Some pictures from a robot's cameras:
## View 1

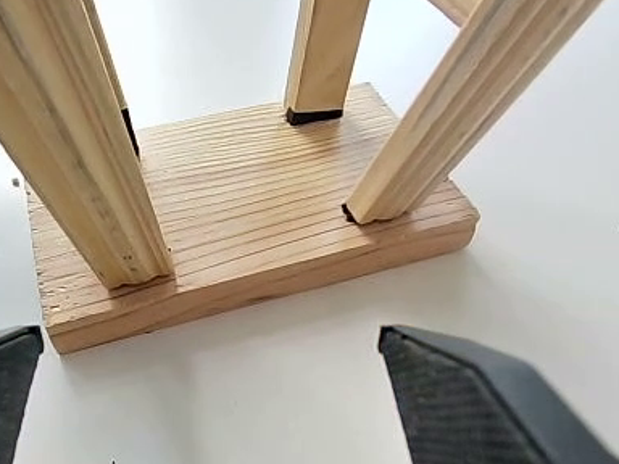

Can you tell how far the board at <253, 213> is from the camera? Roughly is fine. The camera is separated from the board at <253, 213> by 26 cm.
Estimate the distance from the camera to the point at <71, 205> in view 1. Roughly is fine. The distance from the camera to the point at <71, 205> in view 1 is 17 cm.
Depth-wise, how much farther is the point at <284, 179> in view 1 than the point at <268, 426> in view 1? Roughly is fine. The camera's distance to the point at <284, 179> in view 1 is greater than its distance to the point at <268, 426> in view 1 by 7 cm.
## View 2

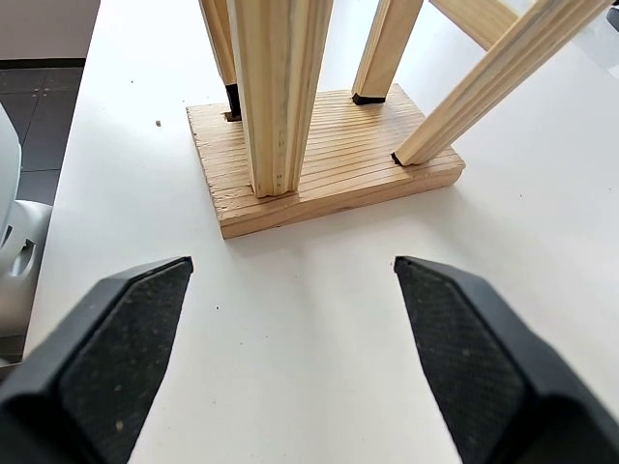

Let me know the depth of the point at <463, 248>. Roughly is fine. Relative to the camera, the point at <463, 248> sits at a depth of 23 cm.
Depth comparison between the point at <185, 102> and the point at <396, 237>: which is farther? Of the point at <185, 102> and the point at <396, 237>, the one sitting further away is the point at <185, 102>.
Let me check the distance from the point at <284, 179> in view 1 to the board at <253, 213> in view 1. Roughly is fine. The actual distance between the point at <284, 179> in view 1 and the board at <253, 213> in view 1 is close to 3 cm.
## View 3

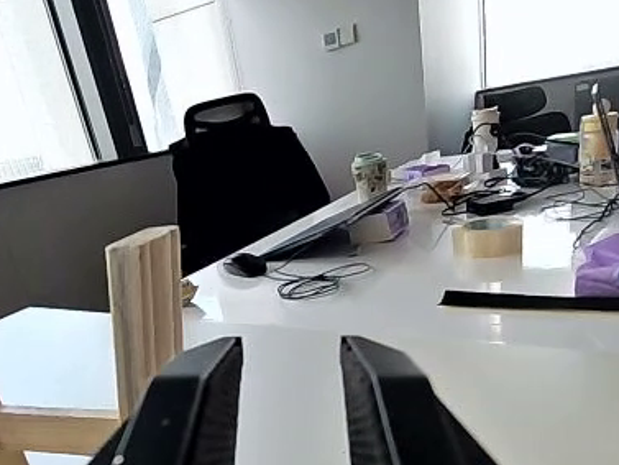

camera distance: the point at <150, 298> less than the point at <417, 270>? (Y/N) Y.
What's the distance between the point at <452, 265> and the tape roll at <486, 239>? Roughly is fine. The point at <452, 265> and the tape roll at <486, 239> are 6 cm apart.
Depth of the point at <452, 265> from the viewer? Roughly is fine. In this image, the depth of the point at <452, 265> is roughly 74 cm.
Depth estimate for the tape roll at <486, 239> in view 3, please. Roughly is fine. The tape roll at <486, 239> in view 3 sits 74 cm from the camera.
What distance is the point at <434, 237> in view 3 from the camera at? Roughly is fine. The estimated depth of the point at <434, 237> in view 3 from the camera is 89 cm.
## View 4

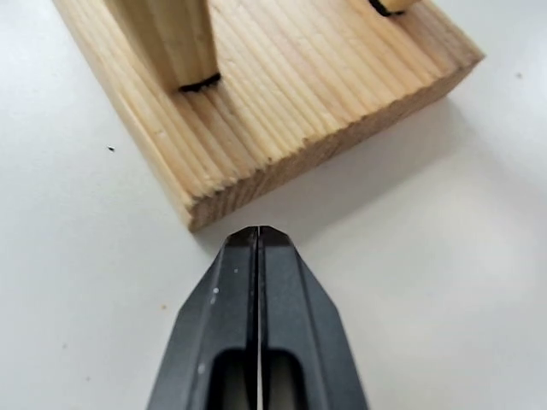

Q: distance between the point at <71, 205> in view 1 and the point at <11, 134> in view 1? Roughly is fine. distance from the point at <71, 205> in view 1 to the point at <11, 134> in view 1 is roughly 3 cm
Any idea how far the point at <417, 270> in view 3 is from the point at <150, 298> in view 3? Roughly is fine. The point at <417, 270> in view 3 and the point at <150, 298> in view 3 are 60 cm apart.
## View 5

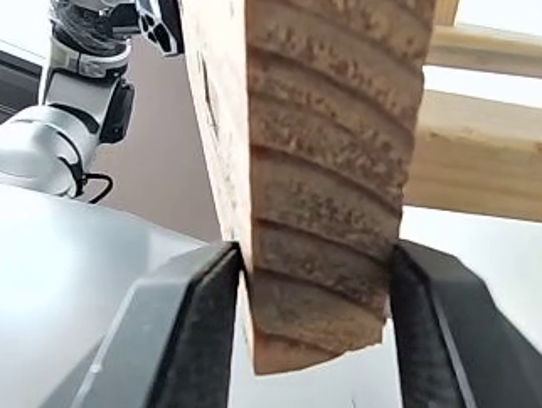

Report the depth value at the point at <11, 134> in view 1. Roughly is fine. The point at <11, 134> in view 1 has a depth from the camera of 14 cm.
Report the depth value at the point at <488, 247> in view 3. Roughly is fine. The point at <488, 247> in view 3 sits 74 cm from the camera.
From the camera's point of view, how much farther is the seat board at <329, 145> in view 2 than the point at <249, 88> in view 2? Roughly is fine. With the point at <249, 88> in view 2 set to zero depth, the seat board at <329, 145> in view 2 sits at 10 cm.
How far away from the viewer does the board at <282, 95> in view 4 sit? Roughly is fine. Along the camera's viewing axis, the board at <282, 95> in view 4 is 10 cm out.
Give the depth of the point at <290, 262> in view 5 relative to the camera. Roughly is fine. The range from the camera to the point at <290, 262> in view 5 is 9 cm.
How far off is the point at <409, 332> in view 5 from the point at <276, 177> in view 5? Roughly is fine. The actual distance between the point at <276, 177> in view 5 and the point at <409, 332> in view 5 is close to 3 cm.
